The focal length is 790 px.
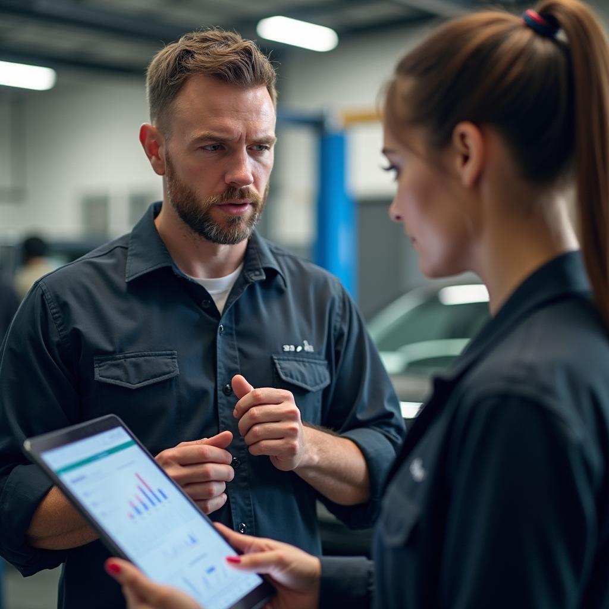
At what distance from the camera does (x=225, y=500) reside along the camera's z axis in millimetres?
1529

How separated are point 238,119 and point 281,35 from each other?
680 centimetres

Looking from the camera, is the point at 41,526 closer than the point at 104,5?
Yes

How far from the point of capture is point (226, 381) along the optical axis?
1.64 meters

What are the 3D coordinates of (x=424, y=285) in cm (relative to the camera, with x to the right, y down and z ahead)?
(67, -11, 436)

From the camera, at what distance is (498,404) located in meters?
0.83

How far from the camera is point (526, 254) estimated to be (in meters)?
0.96

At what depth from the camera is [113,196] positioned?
480 inches

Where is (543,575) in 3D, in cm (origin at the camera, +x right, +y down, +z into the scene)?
(24, 27, 80)

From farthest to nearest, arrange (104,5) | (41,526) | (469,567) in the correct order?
(104,5) > (41,526) > (469,567)

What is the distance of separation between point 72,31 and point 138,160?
8.60ft

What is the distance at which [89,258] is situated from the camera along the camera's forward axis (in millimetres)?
1681

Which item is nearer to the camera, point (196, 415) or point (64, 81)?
point (196, 415)

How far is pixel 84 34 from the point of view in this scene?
9617 mm

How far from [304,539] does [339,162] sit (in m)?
3.68

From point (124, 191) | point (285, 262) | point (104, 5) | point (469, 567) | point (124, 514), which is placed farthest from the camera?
point (124, 191)

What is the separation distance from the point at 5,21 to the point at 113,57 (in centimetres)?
192

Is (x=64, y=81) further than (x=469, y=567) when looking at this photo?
Yes

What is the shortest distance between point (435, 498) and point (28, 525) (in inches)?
35.7

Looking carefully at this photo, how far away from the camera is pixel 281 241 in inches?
401

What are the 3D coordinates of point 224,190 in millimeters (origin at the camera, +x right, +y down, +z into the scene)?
(-167, -240, 1652)

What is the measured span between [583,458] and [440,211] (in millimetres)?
354

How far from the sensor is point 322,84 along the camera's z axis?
9.53 metres
